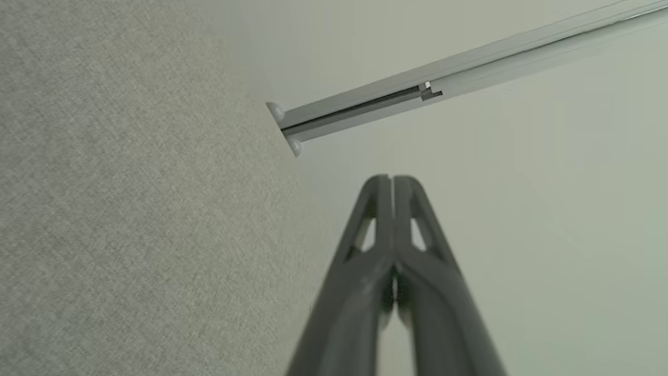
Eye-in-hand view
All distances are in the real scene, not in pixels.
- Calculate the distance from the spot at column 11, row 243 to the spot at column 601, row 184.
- about 86 cm
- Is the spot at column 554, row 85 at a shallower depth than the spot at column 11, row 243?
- no
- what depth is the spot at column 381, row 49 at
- about 71 cm
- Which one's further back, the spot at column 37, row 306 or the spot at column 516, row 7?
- the spot at column 516, row 7
